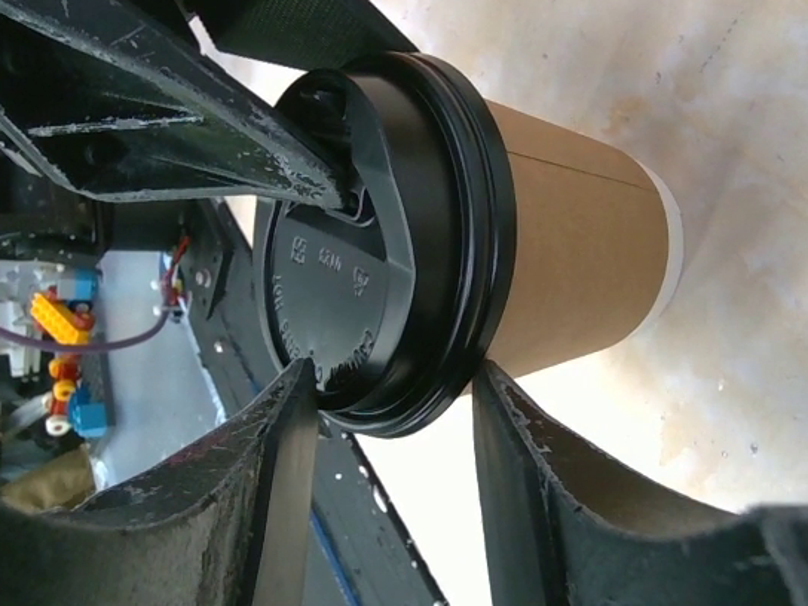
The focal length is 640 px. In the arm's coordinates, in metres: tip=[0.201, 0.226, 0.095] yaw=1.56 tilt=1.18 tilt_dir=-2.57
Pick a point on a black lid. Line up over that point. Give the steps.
Black lid: at (388, 272)
Going straight down, the gripper lands at: (626, 352)
Gap right in the image ≈ 0.016 m (as if seen from straight overhead; perspective puts the point's pixel left of the landing spot)
Gap up in the image ≈ 0.022 m
Image right, in the arm's axes = (cos(yaw), sin(yaw)) = (cos(1.56), sin(1.56)) = (0.011, 1.000)
Image up, in the arm's axes = (-sin(yaw), cos(yaw)) = (-1.000, 0.011)
Move = gap right × image right + gap up × image up = 0.016 × (0.011, 1.000) + 0.022 × (-1.000, 0.011) = (-0.022, 0.016) m
Goal = tip + move = (0.201, 0.226) + (-0.022, 0.016) = (0.179, 0.242) m
Distance to move = √((-0.022)² + 0.016²) = 0.027 m
Lined up already (within 0.02 m)? 0.027 ≥ 0.02, so no
